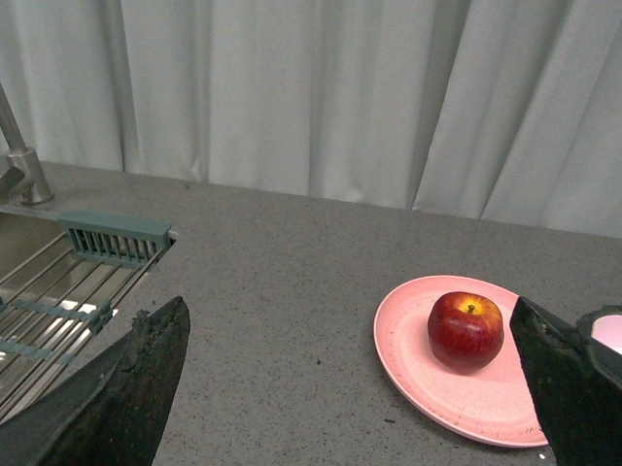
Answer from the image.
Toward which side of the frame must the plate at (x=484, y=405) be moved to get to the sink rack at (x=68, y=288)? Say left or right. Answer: left
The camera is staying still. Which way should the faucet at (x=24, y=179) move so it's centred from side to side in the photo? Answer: right
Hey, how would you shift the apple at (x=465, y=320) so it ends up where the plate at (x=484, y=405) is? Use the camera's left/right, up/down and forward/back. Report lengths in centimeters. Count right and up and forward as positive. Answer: (2.1, -8.7, 0.1)
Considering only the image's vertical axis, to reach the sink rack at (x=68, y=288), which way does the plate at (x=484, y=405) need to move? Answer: up
